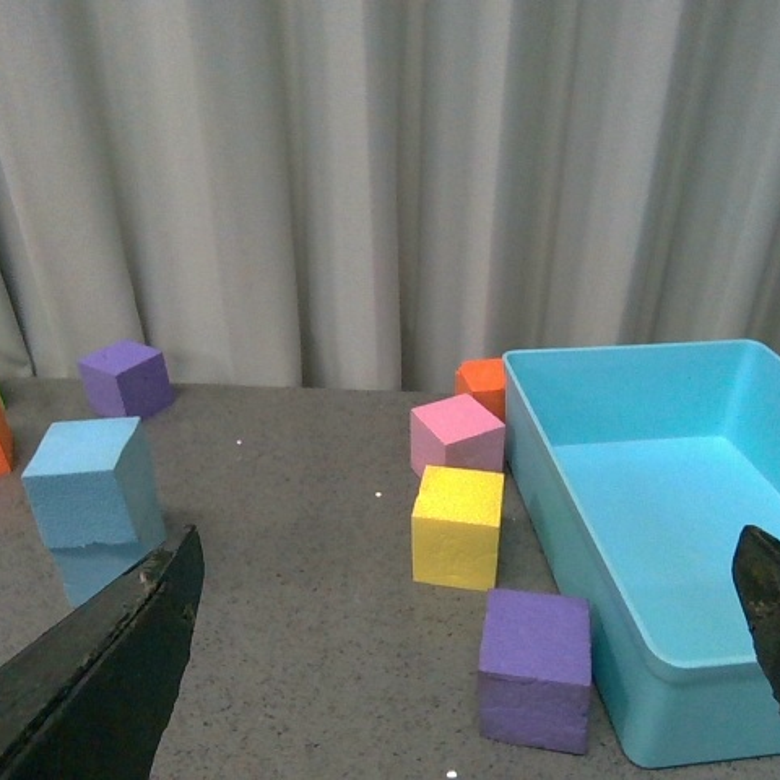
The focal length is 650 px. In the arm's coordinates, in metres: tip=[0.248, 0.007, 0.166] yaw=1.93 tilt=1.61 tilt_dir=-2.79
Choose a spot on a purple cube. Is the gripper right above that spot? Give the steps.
Purple cube: pixel (535, 667)
Spot straight below the gripper: below the picture
Offset right in the picture ≈ 0.055 m
Offset up in the picture ≈ 0.152 m
Picture right, in the arm's axes = (cos(yaw), sin(yaw)) = (cos(1.93), sin(1.93)) = (-0.352, 0.936)
Picture up, in the arm's axes = (-sin(yaw), cos(yaw)) = (-0.936, -0.352)
Move = offset right · picture right + offset up · picture up = 0.055 · (-0.352, 0.936) + 0.152 · (-0.936, -0.352) = (-0.162, -0.002) m
Target = tip + move = (0.248, 0.007) + (-0.162, -0.002) = (0.086, 0.005) m
Distance to move = √((-0.162)² + (-0.002)²) = 0.162 m
Lined up (within 0.02 m)? 0.162 ≥ 0.02, so no
